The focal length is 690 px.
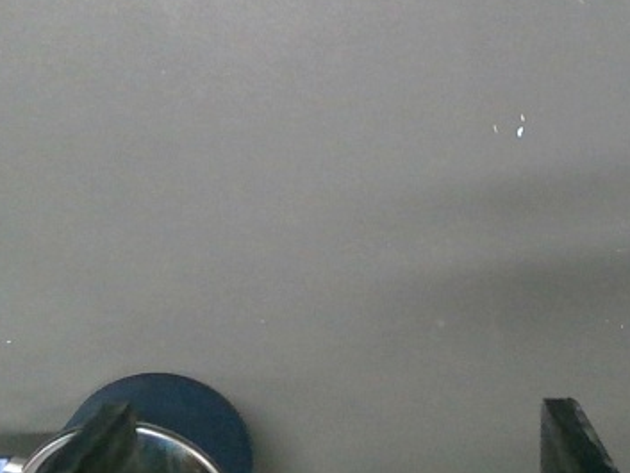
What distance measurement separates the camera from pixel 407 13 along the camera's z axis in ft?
1.614

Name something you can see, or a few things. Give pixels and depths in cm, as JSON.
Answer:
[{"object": "dark blue pot", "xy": [175, 414], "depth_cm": 55.2}]

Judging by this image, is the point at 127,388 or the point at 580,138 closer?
the point at 580,138

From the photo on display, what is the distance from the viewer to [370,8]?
1.621ft

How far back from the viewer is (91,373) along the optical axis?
23.63 inches

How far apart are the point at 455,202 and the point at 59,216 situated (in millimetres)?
310

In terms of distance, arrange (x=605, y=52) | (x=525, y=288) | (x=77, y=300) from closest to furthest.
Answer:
1. (x=605, y=52)
2. (x=525, y=288)
3. (x=77, y=300)

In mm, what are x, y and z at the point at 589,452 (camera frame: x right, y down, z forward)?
(49, 39, 123)

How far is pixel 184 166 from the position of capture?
0.542m

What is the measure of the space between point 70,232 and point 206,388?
0.545ft

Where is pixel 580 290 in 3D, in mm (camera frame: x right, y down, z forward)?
(213, 43, 539)

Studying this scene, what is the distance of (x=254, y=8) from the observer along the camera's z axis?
19.80 inches

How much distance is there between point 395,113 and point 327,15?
0.088m

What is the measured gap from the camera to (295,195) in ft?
1.772

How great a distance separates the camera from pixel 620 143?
0.502 metres

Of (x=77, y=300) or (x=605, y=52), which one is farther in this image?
(x=77, y=300)

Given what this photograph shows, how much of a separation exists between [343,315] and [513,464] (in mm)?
197

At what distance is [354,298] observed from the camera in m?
0.560
